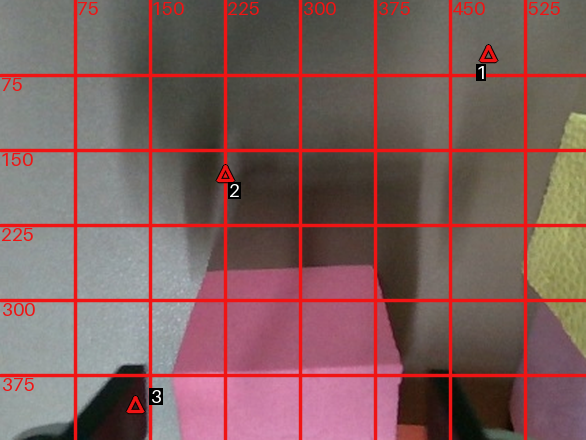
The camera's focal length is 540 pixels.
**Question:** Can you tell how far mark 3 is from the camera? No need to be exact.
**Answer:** In this image, the depth of mark 3 is roughly 15 cm.

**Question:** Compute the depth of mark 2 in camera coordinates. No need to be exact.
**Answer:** Relative to the camera, mark 2 sits at a depth of 18 cm.

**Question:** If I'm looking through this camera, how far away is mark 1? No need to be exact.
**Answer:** The picture puts mark 1 at a depth of 16 cm.

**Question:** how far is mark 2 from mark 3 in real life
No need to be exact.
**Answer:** The direct distance between mark 3 and mark 2 works out to 7 cm.

